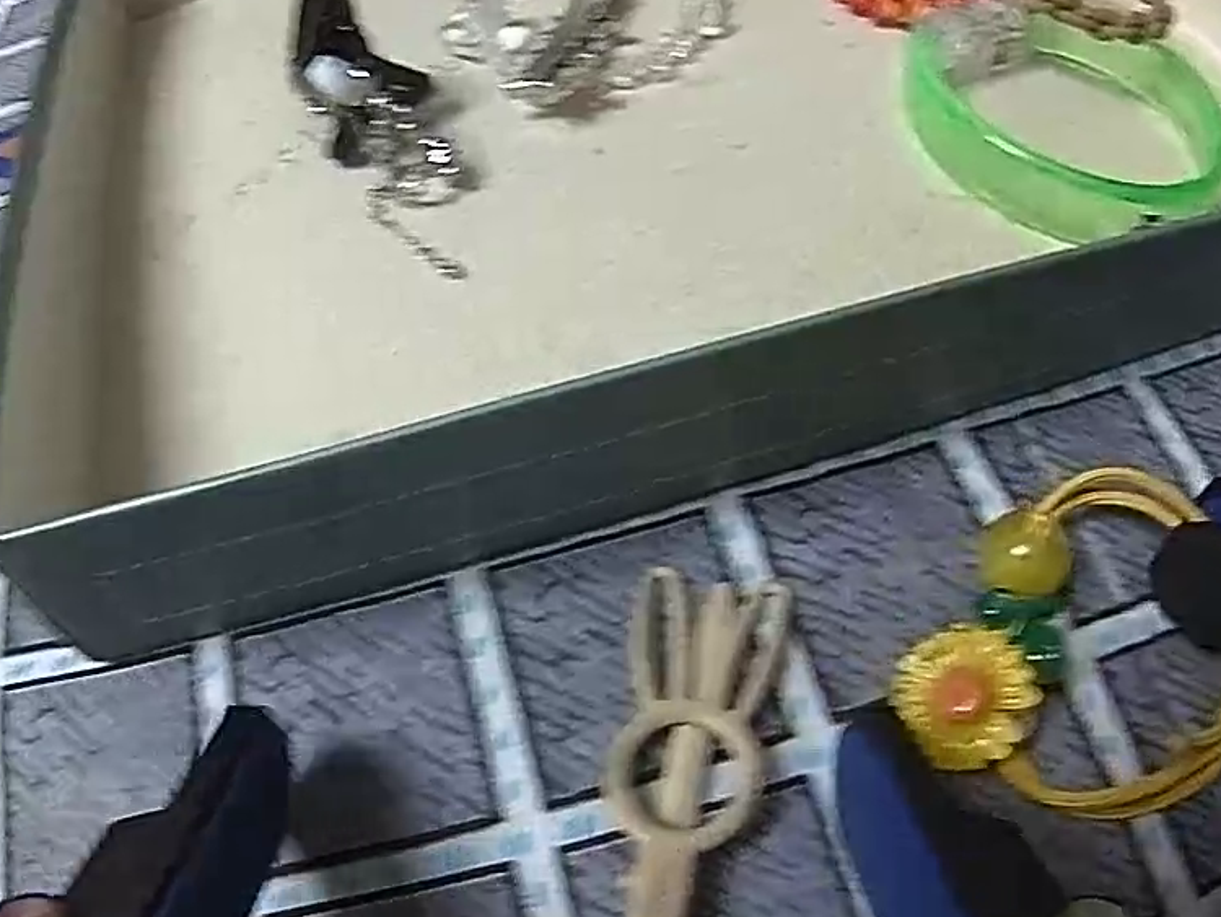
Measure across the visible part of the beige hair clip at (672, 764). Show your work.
True size ≈ 2.0 cm
Edges: (608, 753), (767, 781)
Apparent size = sqrt((767 - 608)^2 + (781 - 753)^2) = 161 px
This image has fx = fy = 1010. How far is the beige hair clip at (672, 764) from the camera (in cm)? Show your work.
Depth = focal length * true size / apparent size = 1010 * 2.0 / 161 = 12.5 cm
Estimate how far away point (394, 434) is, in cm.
11.6
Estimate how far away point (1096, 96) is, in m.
0.20
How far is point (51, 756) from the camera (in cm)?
13.1
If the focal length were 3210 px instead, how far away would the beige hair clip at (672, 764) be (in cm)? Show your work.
Depth = focal length * true size / apparent size = 3210 * 2.0 / 161 = 39.9 cm
